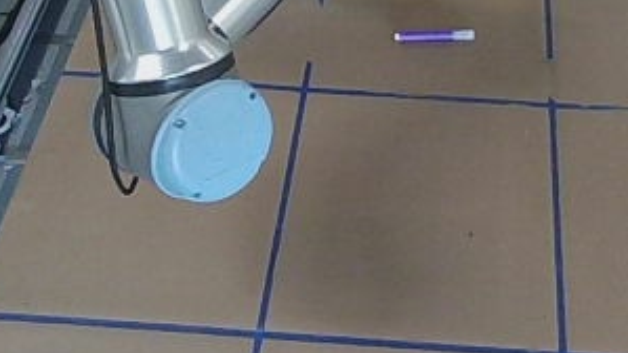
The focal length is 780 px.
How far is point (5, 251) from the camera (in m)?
1.093
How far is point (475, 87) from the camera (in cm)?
126.0
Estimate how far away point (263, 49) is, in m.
1.307
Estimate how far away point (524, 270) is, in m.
1.077
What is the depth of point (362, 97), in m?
1.250
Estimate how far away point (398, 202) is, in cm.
113.5
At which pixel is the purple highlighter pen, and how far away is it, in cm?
(448, 36), 131.8 cm
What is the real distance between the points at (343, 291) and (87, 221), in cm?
39.0
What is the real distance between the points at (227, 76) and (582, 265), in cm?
61.0
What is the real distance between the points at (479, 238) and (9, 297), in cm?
65.0
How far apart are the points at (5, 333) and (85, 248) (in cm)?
14.4
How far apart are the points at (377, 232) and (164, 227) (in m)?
0.305
